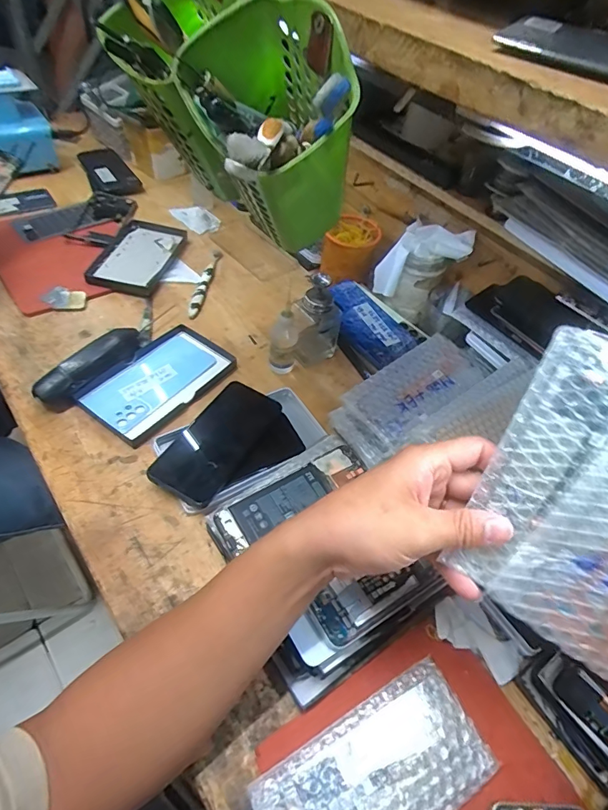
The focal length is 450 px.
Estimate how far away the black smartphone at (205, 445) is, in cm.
50.2
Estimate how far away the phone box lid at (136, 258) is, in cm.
71.7
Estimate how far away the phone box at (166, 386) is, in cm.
56.3
